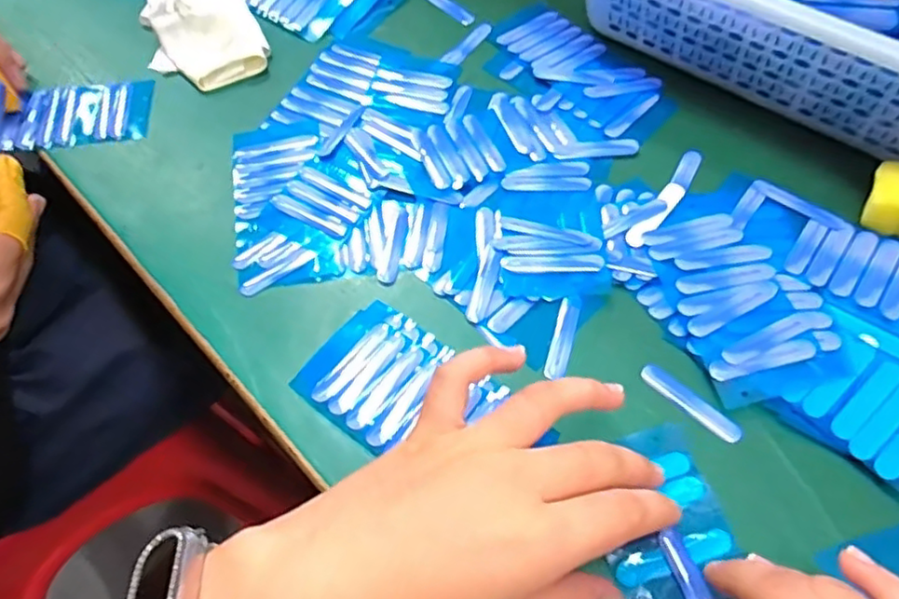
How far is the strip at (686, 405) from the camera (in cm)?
30.0
